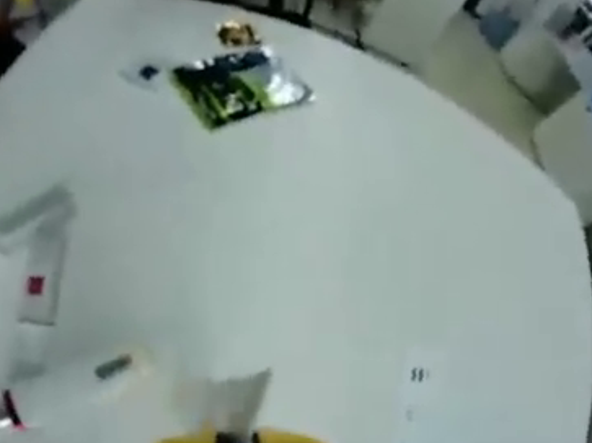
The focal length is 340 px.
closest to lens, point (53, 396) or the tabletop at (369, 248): point (53, 396)
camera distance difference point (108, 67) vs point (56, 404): 0.177 meters
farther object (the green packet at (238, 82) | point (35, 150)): the green packet at (238, 82)
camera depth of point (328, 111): 0.427 meters
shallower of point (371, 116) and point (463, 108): point (371, 116)
